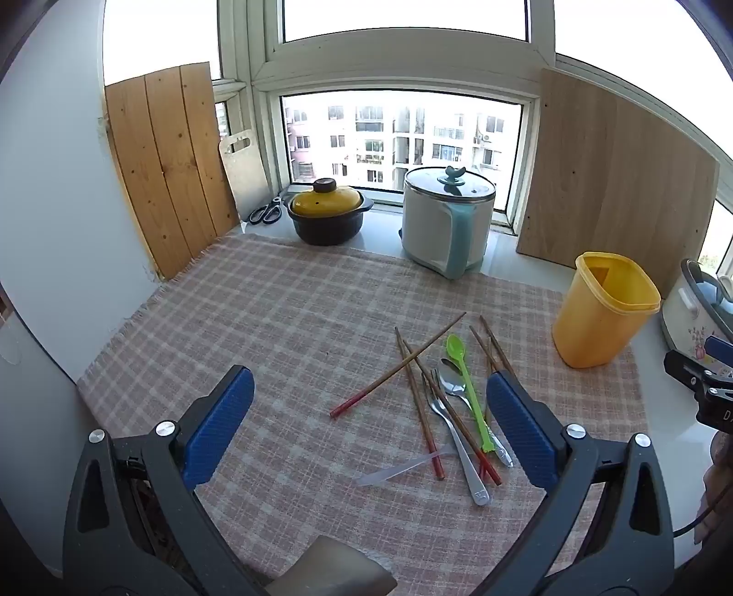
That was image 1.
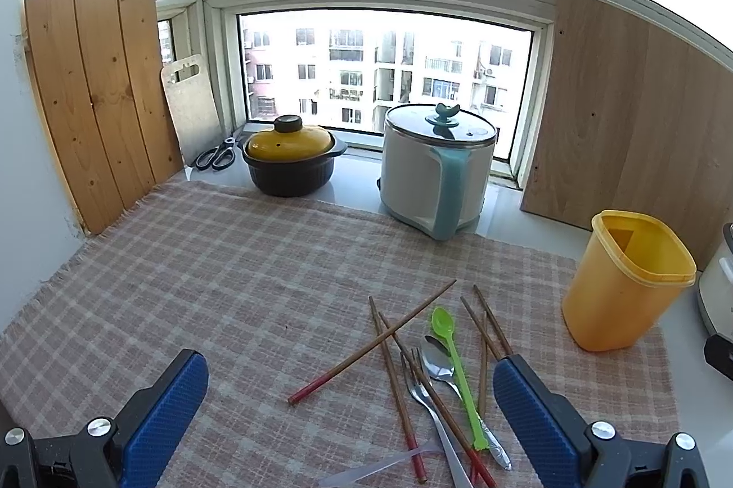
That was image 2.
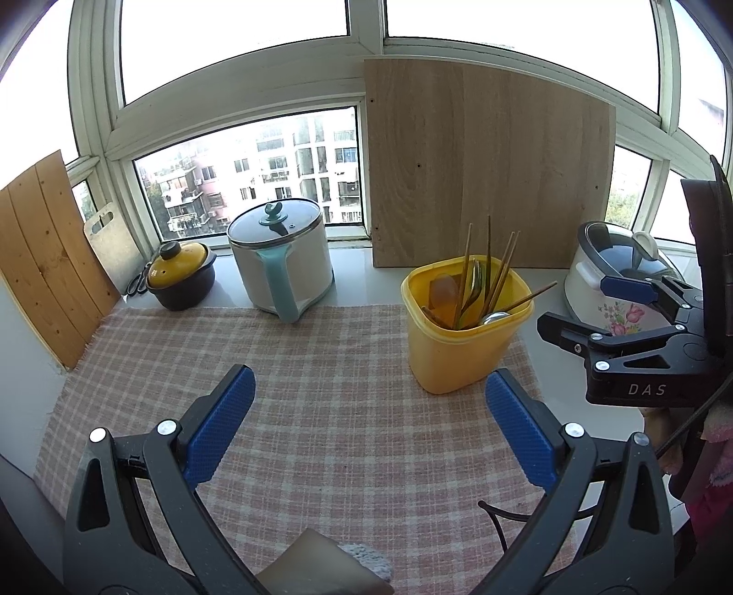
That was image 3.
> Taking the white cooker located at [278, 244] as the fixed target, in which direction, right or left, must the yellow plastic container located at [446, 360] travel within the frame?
Left
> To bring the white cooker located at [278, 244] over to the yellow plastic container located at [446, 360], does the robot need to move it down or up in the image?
Down
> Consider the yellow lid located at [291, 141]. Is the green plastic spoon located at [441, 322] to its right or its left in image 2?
Right
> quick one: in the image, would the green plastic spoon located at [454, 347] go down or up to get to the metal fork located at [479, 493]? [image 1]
Down
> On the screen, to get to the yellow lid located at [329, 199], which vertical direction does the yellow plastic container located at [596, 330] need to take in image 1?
Up
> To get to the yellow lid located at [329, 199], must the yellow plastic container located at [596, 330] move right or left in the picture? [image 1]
Left
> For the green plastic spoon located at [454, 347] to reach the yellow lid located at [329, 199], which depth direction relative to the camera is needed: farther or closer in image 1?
Farther
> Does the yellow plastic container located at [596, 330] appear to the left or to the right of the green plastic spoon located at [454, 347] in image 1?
Right
